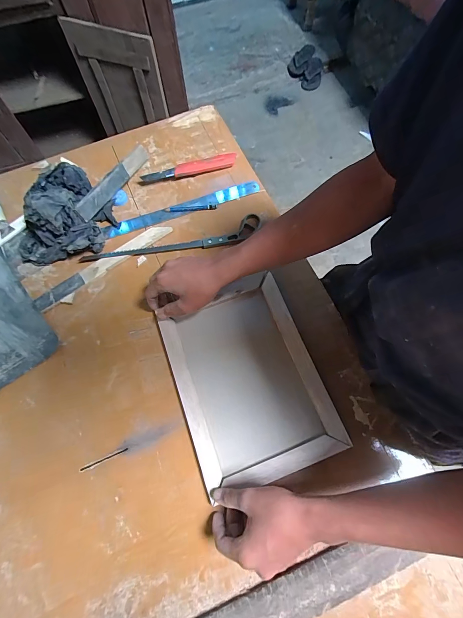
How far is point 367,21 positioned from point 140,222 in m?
1.710

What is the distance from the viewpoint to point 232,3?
6.883ft

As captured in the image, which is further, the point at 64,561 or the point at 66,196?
the point at 66,196

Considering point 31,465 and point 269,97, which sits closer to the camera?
point 31,465

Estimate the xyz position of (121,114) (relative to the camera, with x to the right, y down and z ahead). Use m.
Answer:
(-0.419, -0.743, 1.162)

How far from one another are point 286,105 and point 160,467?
79.28 inches

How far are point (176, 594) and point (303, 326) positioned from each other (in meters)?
0.391

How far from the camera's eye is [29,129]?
120.7 centimetres

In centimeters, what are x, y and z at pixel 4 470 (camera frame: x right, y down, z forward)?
(-31.9, 22.7, 42.7)

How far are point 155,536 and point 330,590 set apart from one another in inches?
8.87

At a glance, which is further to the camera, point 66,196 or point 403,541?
point 66,196

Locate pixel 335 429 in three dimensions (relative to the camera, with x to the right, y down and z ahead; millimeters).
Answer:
(149, 172, 434)

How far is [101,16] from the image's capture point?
92.0cm

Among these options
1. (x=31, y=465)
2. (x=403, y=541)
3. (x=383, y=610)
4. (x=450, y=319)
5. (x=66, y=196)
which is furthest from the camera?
(x=66, y=196)

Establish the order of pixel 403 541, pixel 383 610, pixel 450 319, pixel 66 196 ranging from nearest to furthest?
pixel 450 319, pixel 403 541, pixel 383 610, pixel 66 196

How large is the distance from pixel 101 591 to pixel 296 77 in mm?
2355

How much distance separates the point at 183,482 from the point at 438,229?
1.386ft

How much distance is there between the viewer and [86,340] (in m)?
0.495

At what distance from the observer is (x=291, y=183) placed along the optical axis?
62.84 inches

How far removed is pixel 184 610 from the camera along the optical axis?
1.220 ft

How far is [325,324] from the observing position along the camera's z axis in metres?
0.499

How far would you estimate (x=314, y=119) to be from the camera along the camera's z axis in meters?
1.738

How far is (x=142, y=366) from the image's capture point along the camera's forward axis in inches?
18.94
